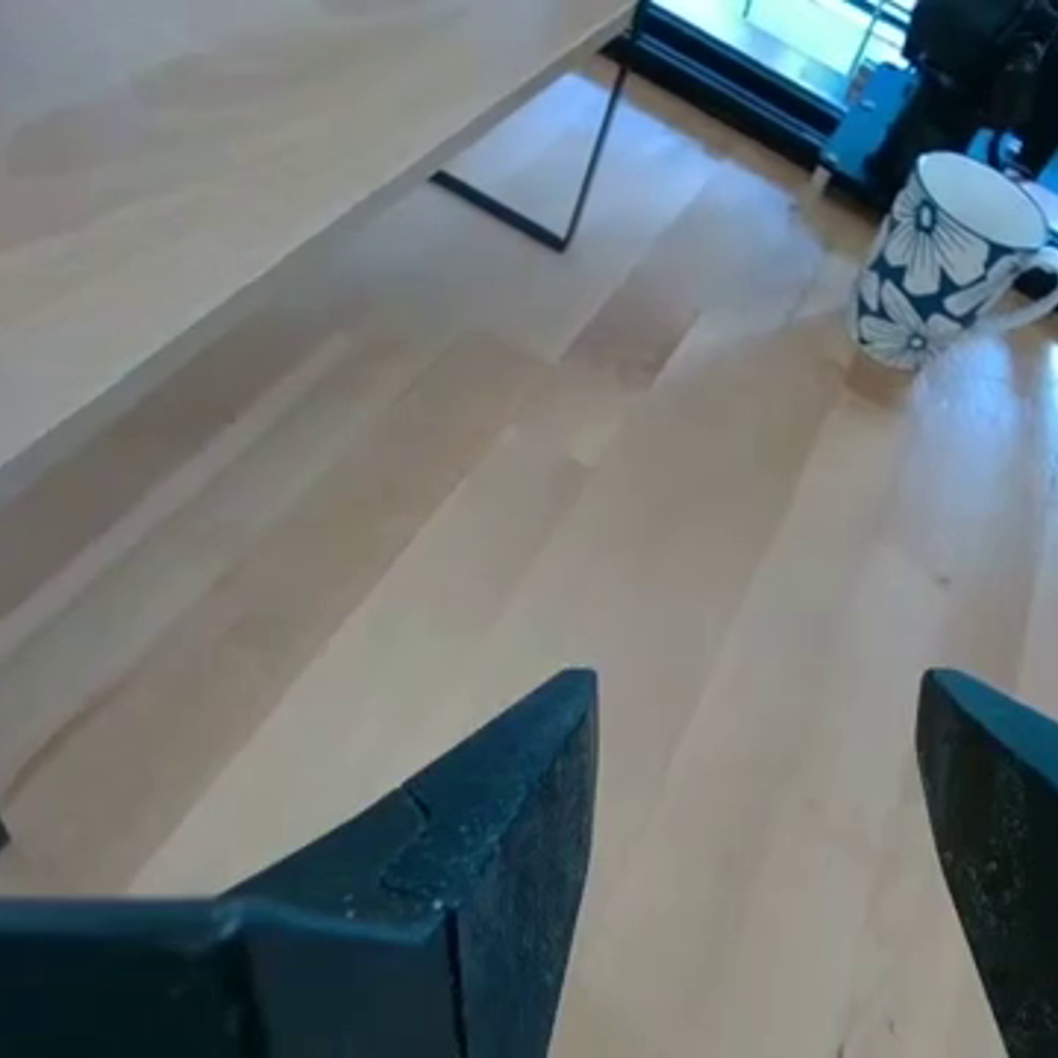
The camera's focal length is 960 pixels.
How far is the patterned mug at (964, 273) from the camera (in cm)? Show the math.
Real size ≈ 12.1 cm
Edges: (910, 369), (1015, 185)
Size in the image = √((1015 - 910)² + (369 - 185)²) = 212 px
Depth = focal length · real size / size in the image = 960 · 12.1 / 212 = 54.8 cm
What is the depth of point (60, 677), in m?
0.328
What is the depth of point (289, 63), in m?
0.328
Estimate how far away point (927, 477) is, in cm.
55.0
